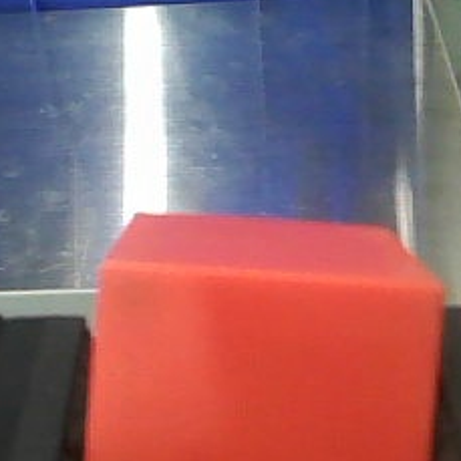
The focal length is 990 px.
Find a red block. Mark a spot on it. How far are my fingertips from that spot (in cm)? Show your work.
Where the fingertips would meet: at (251, 355), depth: about 12.0 cm
Red block: at (270, 349), depth: about 9.4 cm
Ahead = object depth - fingertip depth = 9.4 - 12.0 = -2.6 cm
Right of the fingertips: about 0.2 cm
Down from the fingertips: about -0.7 cm
Total distance = sqrt(ahead^2 + right^2 + down^2) = sqrt((-2.6)^2 + 0.2^2 + (-0.7)^2) = 2.7 cm
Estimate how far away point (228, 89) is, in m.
0.53
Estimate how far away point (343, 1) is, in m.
0.59
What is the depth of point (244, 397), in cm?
9.3
